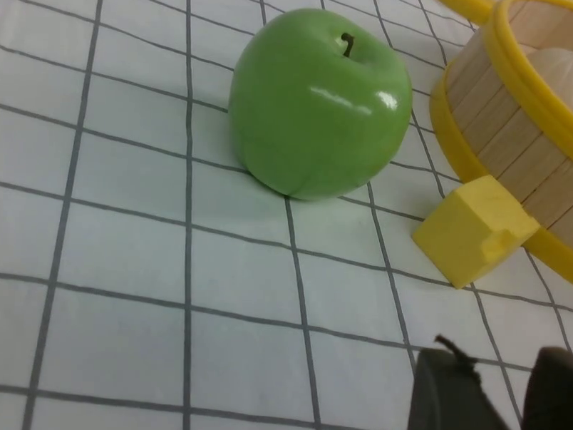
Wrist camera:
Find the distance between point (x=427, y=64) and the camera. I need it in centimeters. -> Point (x=427, y=64) sits about 44.2 cm away.
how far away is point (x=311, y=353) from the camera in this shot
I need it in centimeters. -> The camera is 23.6 cm from point (x=311, y=353).
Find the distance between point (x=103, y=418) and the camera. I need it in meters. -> Estimated at 0.184 m.
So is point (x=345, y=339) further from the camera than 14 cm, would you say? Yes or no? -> yes
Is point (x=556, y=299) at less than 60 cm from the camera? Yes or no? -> yes
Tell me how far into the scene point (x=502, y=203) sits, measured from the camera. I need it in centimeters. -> 30.0 cm or so.
